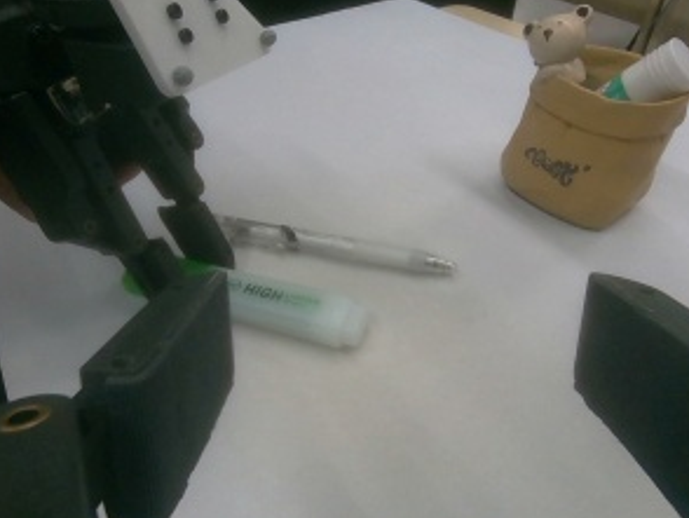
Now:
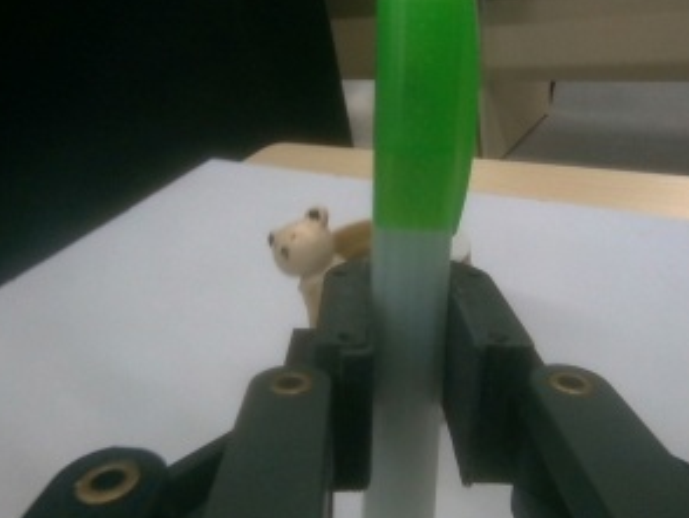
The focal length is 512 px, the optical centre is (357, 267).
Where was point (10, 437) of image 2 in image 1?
[234, 138]
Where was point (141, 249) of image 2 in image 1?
[340, 45]
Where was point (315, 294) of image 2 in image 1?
[551, 80]
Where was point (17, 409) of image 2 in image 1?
[238, 123]
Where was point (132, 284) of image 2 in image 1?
[331, 68]
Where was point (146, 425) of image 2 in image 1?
[346, 162]
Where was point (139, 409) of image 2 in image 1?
[339, 151]
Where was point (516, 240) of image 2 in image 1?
out of view
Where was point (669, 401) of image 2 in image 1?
out of view
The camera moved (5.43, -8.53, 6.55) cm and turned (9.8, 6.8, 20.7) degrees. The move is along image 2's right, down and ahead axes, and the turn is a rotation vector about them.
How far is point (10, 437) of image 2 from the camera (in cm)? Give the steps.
Match in image 1: (234, 138)
Lens distortion: small
Without the rotation = (234, 138) rotated by (-9.8, -6.8, -20.7) degrees = (149, 286)
Parallax in y = 286 − 437 = -151 px
Pixels from centre = 286 − 267 = 19 px
Depth = (focal length × move down − pixels from centre × move ahead) / parallax = (512 × (-8.53) − 19 × 6.55) / (-151) = (-4367.36 − 124.45) / (-151) = -4491.81 / (-151) = 29.7 cm
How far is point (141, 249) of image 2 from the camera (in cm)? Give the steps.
Match in image 1: (340, 45)
Lens distortion: small
Without the rotation = (340, 45) rotated by (-9.8, -6.8, -20.7) degrees = (223, 168)
Parallax in x = 223 − 141 = 82 px
Pixels from centre = 223 − 357 = -134 px
Depth = (focal length × move right − pixels from centre × move ahead) / parallax = (512 × 5.43 − (-134) × 6.55) / 82 = (2780.16 − (-877.7)) / 82 = 3657.86 / 82 = 44.6 cm
